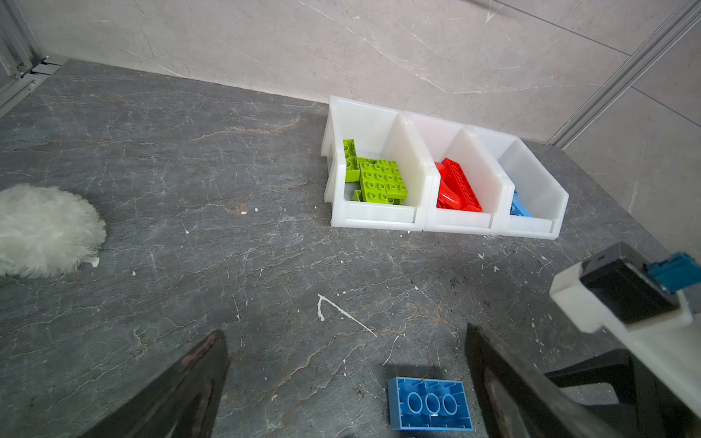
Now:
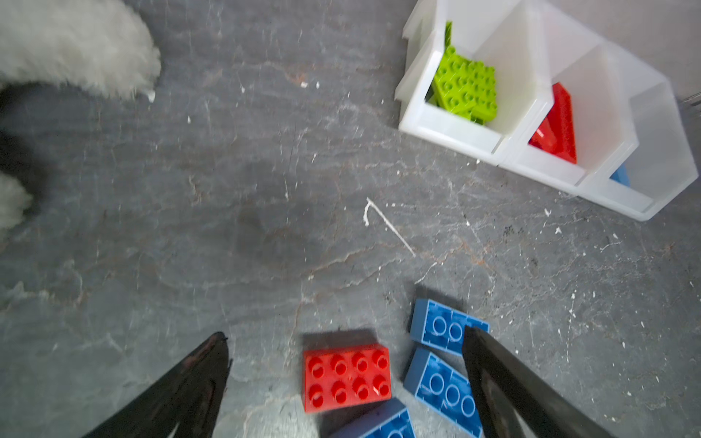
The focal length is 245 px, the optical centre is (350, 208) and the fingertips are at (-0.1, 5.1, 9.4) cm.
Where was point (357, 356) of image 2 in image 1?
out of view
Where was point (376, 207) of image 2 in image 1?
[329, 300]
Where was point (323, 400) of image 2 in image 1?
out of view
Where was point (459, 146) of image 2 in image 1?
[386, 225]
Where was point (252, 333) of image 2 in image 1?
out of view
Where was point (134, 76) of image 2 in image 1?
[78, 250]
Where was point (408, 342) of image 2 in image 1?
[391, 434]
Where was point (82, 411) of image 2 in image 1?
out of view
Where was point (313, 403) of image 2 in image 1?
out of view
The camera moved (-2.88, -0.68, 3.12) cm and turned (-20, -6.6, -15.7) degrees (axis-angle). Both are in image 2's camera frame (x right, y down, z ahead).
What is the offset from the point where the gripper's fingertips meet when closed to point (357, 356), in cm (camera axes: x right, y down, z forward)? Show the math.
Same point in image 1: out of view, so can't triangulate
Depth: about 18.0 cm
Right of the camera: about 0.5 cm
Down from the camera: about 10.2 cm
From the fingertips = (right, down, depth) - fingertips = (0.5, 10.2, 18.0) - (-0.1, 5.1, 9.4) = (0.6, 5.1, 8.6) cm
Is that point where the fingertips would close? no
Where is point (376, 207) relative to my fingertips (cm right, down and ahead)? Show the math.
Same point in image 1: (329, 300)
Lens distortion: small
With the camera's turn undone = (329, 300) rotated by (20, 6.6, 15.7) degrees = (346, 206)
Shift in x = 346 - 376 = -30 px
Pixels from centre = 346 - 350 = -4 px
Depth = (focal length * move right - pixels from centre * move ahead) / shift = (245 * (-2.88) - (-4) * 3.12) / (-30) = (-705.6 - (-12.48)) / (-30) = -693.12 / (-30) = 23.1 cm
Right of the camera = (x - centre x) * depth / focal length = (376 - 350) * 23.1 / 245 = 2.5 cm
Down from the camera = (y - centre y) * depth / focal length = (207 - 208) * 23.1 / 245 = -0.1 cm
From the fingertips = (right, down, depth) - fingertips = (2.5, -0.1, 23.1) - (-0.1, 5.1, 9.4) = (2.6, -5.2, 13.7) cm
Is that point where the fingertips would close? no
